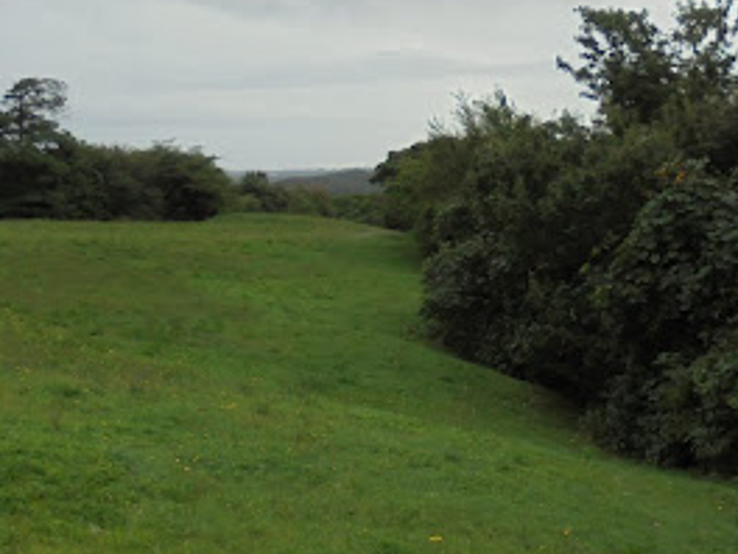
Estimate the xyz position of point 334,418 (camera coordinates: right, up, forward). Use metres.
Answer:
(-0.46, -1.91, 16.43)

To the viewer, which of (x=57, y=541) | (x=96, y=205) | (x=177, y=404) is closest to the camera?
(x=57, y=541)

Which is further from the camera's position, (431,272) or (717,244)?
(431,272)

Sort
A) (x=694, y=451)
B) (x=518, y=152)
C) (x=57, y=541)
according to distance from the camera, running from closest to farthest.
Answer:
(x=57, y=541), (x=694, y=451), (x=518, y=152)

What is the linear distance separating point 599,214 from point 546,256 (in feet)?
6.33

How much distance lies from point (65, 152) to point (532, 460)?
192ft

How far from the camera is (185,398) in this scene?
1619 cm

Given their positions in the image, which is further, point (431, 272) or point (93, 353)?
point (431, 272)

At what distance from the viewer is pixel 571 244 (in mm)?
26482

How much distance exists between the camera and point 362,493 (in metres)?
11.4

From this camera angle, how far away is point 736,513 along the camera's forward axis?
13.7 meters

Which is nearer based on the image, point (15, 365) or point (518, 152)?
point (15, 365)

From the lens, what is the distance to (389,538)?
32.8ft

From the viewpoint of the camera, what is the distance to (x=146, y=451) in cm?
1218

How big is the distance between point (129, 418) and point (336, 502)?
12.5 ft

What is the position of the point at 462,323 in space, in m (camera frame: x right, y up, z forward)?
(2.32, -1.15, 29.98)

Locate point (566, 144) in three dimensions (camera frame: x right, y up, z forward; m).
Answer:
(4.56, 3.05, 28.16)

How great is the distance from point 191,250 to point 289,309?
9782 millimetres

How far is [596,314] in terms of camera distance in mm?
23881

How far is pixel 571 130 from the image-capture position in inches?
1202

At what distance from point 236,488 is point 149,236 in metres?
31.4

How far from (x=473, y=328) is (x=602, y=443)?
8.22 m

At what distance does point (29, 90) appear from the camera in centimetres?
7157
